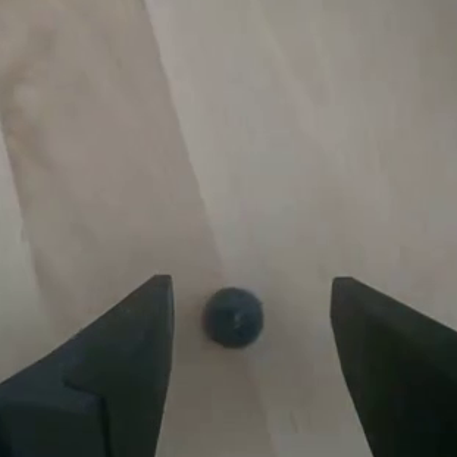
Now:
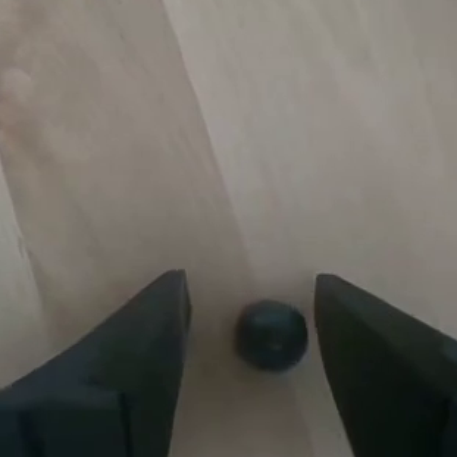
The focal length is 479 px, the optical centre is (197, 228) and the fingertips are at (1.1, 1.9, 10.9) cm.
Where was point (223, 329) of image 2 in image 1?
[194, 313]
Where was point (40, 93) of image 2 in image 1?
[46, 107]
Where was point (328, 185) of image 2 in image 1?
[286, 198]
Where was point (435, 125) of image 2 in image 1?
[377, 153]
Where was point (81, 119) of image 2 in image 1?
[80, 132]
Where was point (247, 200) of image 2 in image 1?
[220, 207]
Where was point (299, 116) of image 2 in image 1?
[264, 141]
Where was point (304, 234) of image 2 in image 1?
[266, 236]
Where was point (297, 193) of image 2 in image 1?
[261, 203]
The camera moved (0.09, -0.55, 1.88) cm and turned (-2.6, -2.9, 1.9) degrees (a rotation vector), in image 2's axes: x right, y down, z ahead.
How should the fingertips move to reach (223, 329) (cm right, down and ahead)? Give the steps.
In image 1: (194, 313)
Lens distortion: small
Corrected for the turn = (194, 313) rotated by (2.6, 2.9, -1.9) degrees = (221, 290)
Disparity in y = 290 − 329 = -39 px
Pixels from centre = 290 − 228 = 62 px
Depth = (focal length × move down − pixels from centre × move ahead) / disparity = (479 × (-0.55) − 62 × 1.88) / (-39) = (-263.45 − 116.56) / (-39) = -380.01 / (-39) = 9.7 cm
Right of the camera = (x − centre x) × depth / focal length = (223 − 197) × 9.7 / 479 = 0.5 cm
Down from the camera = (y − centre y) × depth / focal length = (329 − 228) × 9.7 / 479 = 2.0 cm
From the fingertips = (right, down, depth) − fingertips = (0.5, 2.0, 9.7) − (1.1, 1.9, 10.9) = (-0.6, 0.1, -1.2) cm
Between the fingers? yes
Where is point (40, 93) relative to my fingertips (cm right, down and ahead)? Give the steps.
In image 1: (46, 107)
Lens distortion: small
Corrected for the turn = (46, 107) rotated by (2.6, 2.9, -1.9) degrees = (66, 90)
Disparity in x = 66 − 40 = 26 px
Pixels from centre = 66 − 197 = -131 px
Depth = (focal length × move right − pixels from centre × move ahead) / disparity = (479 × 0.09 − (-131) × 1.88) / 26 = (43.11 − (-246.28)) / 26 = 289.39 / 26 = 11.1 cm
Right of the camera = (x − centre x) × depth / focal length = (40 − 197) × 11.1 / 479 = -3.6 cm
Down from the camera = (y − centre y) × depth / focal length = (93 − 228) × 11.1 / 479 = -3.1 cm
From the fingertips = (right, down, depth) − fingertips = (-3.6, -3.1, 11.1) − (1.1, 1.9, 10.9) = (-4.7, -5.0, 0.2) cm
Between the fingers? no
